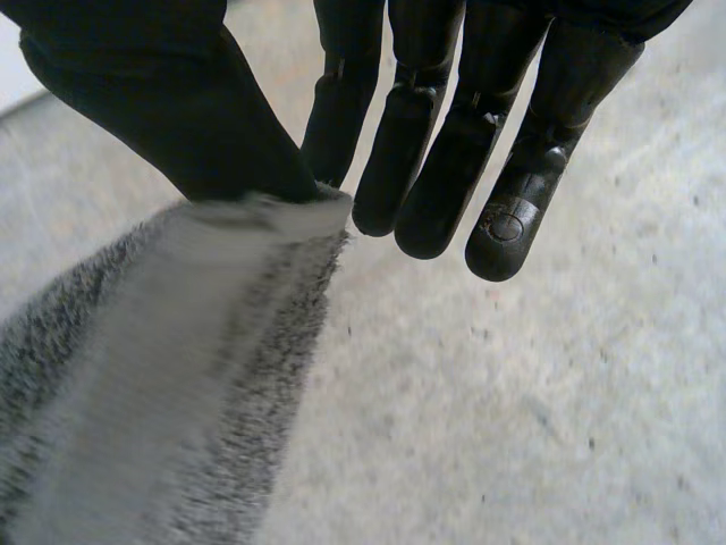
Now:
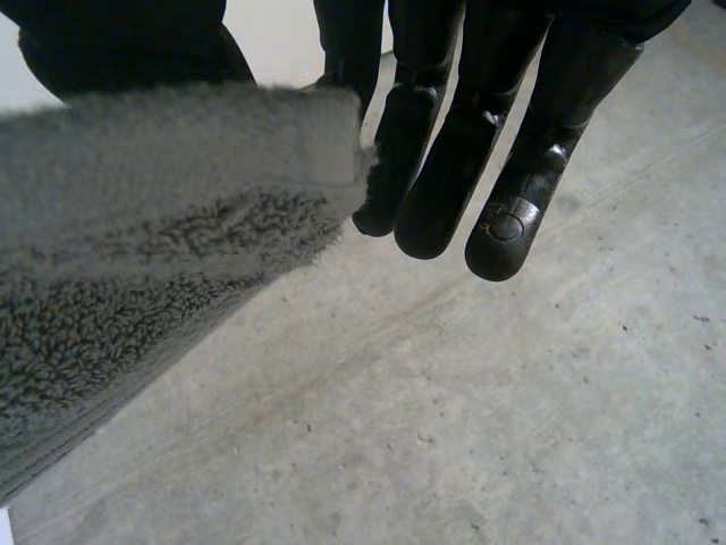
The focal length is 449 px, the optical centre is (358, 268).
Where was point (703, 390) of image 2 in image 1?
out of view
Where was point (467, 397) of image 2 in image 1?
[523, 286]
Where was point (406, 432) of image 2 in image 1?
[458, 327]
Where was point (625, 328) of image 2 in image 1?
[697, 200]
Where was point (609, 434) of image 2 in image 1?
[684, 314]
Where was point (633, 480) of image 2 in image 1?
[714, 361]
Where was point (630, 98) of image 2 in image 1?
out of view
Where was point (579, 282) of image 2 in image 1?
[640, 153]
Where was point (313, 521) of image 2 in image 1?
[364, 426]
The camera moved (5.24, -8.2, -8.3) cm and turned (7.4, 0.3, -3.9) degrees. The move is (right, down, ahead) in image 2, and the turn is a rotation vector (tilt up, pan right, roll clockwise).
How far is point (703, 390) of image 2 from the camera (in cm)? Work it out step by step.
Same point in image 1: out of view, so can't triangulate
Depth by eye ≈ 70.2 cm
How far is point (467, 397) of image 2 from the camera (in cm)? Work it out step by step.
Same point in image 1: (523, 286)
Lens distortion: small
Without the rotation = (523, 286) rotated by (-7.4, -0.3, 3.9) degrees = (519, 356)
Shift in x = 519 - 467 = 52 px
Pixels from centre = 519 - 358 = 161 px
Depth = (focal length × move right - pixels from centre × move ahead) / shift = (449 × 5.24 - 161 × (-8.3)) / 52 = (2352.76 - (-1336.3)) / 52 = 3689.06 / 52 = 70.9 cm
